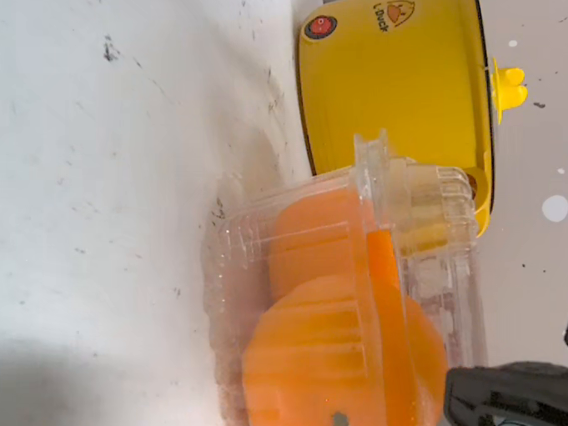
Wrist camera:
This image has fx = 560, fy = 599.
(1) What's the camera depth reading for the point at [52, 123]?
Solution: Approx. 4.9 inches
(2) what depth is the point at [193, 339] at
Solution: Approx. 7.0 inches
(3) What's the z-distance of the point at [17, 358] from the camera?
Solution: Approx. 4.2 inches
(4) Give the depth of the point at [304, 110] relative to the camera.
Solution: Approx. 15.3 inches
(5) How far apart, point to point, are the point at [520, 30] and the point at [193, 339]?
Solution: Approx. 20.7 inches
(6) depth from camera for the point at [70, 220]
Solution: Approx. 4.9 inches
